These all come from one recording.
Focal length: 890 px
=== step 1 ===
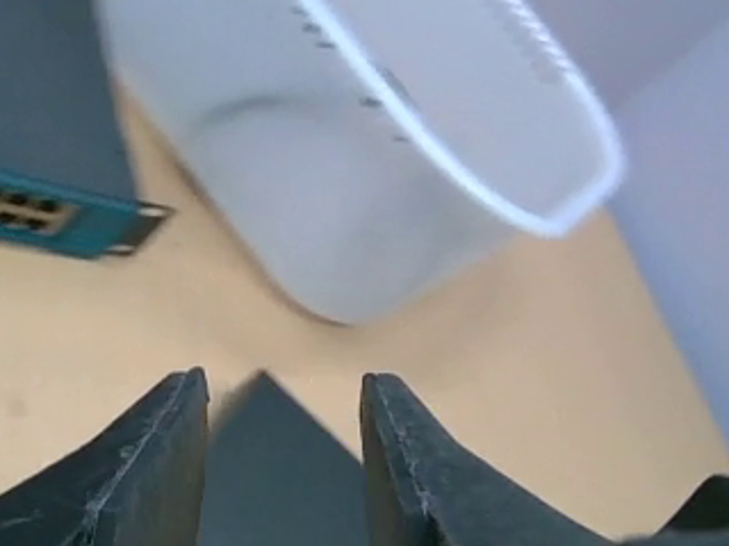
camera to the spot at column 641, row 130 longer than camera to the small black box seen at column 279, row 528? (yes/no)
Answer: Yes
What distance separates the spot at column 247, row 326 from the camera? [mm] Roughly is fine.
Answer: 481 millimetres
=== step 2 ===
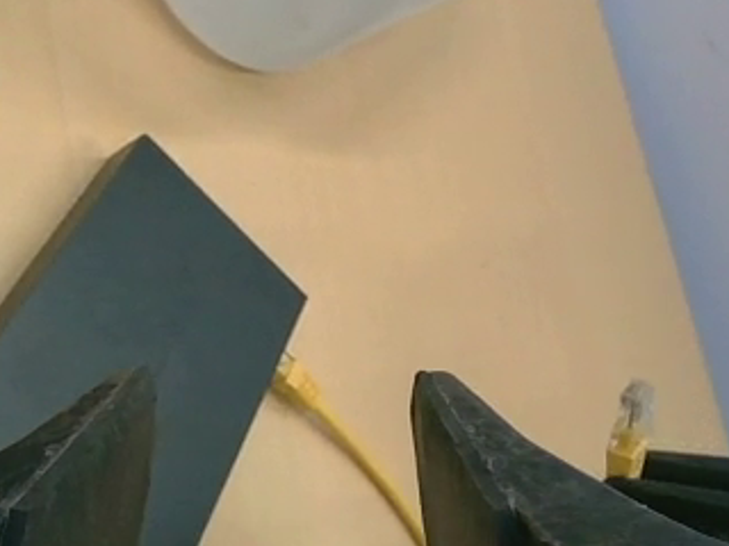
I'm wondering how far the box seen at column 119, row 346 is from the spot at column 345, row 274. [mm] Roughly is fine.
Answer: 162 millimetres
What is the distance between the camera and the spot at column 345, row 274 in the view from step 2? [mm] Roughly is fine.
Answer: 444 millimetres
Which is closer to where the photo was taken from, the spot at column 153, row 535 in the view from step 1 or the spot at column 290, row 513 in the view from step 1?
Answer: The spot at column 153, row 535 in the view from step 1
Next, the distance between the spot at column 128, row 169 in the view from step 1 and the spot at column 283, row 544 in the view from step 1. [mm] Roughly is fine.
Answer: 188 millimetres
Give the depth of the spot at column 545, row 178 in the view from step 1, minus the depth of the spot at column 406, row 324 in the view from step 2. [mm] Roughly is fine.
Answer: 148 millimetres
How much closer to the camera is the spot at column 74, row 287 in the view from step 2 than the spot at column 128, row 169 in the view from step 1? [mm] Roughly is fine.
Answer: 126 millimetres
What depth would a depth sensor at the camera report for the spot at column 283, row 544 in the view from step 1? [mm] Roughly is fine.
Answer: 381 millimetres
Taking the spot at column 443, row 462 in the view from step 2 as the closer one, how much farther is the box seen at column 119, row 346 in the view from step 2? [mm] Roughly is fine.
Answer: 188 millimetres
